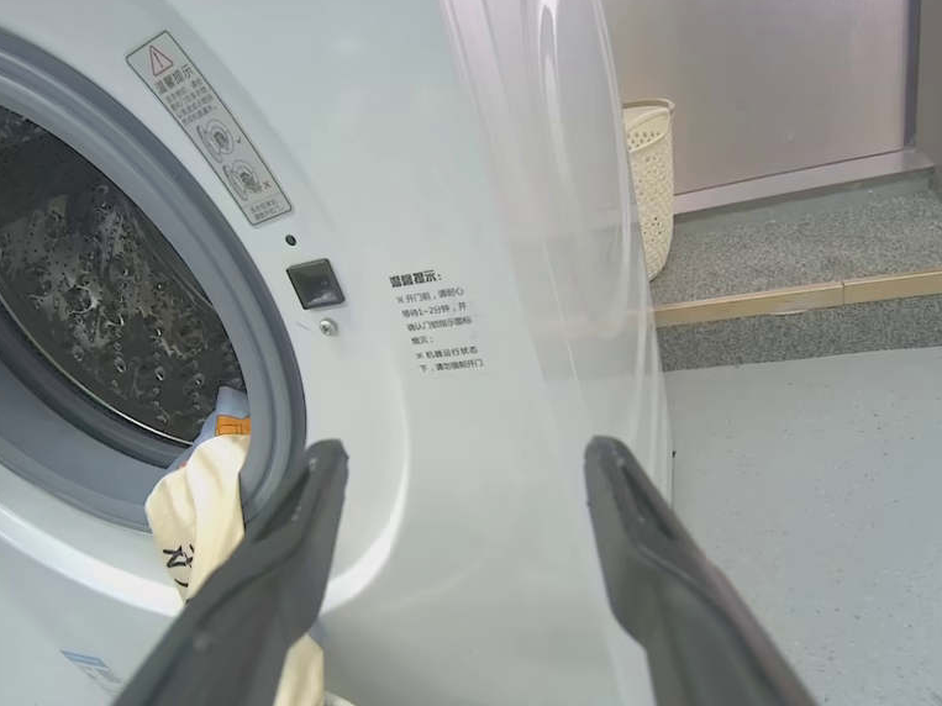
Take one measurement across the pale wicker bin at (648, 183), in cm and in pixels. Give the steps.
True size: about 26.7 cm
Edges: (648, 100), (650, 279)
Size in pixels = sqrt((650 - 648)^2 + (279 - 100)^2) = 179 px
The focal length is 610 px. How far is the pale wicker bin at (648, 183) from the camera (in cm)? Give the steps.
Distance = focal length * true size / size in pixels = 610 * 26.7 / 179 = 91.0 cm
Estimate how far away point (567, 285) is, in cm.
29.6
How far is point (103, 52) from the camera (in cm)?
24.5
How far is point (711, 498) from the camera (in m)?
0.735
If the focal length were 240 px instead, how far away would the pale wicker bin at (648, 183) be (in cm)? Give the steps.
Distance = focal length * true size / size in pixels = 240 * 26.7 / 179 = 35.8 cm
